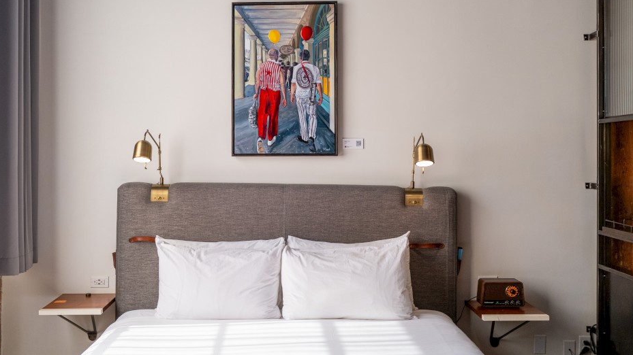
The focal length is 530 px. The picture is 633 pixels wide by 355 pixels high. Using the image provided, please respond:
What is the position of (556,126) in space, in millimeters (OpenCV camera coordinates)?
(1311, -278, 2965)

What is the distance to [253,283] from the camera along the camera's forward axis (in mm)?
2509

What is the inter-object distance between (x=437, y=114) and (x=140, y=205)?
167 centimetres

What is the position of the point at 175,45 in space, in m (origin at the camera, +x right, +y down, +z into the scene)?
(-0.78, -0.73, 2.89)

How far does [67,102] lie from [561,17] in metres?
2.75

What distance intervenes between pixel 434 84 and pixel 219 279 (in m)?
1.55

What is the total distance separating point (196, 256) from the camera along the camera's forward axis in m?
2.55

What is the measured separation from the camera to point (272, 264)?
2.57 meters

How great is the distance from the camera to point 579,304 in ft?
9.89

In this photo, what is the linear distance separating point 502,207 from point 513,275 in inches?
15.1

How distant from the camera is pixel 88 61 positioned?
2879 mm

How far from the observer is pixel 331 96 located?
289cm

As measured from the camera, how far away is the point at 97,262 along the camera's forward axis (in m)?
2.90

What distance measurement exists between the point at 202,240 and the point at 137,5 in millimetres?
1342

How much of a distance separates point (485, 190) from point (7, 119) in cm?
249

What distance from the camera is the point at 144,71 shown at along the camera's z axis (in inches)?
114

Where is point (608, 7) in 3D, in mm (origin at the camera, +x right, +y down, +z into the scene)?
(1486, -870, 2763)

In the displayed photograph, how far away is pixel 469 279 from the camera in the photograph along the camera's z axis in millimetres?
2970
